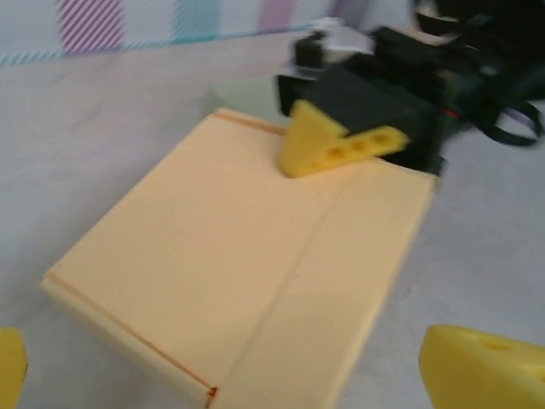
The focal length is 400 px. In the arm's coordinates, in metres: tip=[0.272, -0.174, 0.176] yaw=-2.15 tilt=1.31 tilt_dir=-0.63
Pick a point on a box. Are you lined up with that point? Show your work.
Box: at (235, 258)
Where the gripper would land if lowered straight down: below the image
Gap right in the image ≈ 0.016 m
Gap up in the image ≈ 0.073 m
Image right, in the arm's axes = (cos(yaw), sin(yaw)) = (cos(-2.15), sin(-2.15)) = (-0.547, -0.837)
Image up, in the arm's axes = (-sin(yaw), cos(yaw)) = (0.837, -0.547)
Move = gap right × image right + gap up × image up = 0.016 × (-0.547, -0.837) + 0.073 × (0.837, -0.547) = (0.052, -0.053) m
Goal = tip + move = (0.272, -0.174) + (0.052, -0.053) = (0.324, -0.227) m
Length of the move = √(0.052² + (-0.053)²) = 0.074 m
Lined up (within 0.02 m)? 0.074 ≥ 0.02, so no
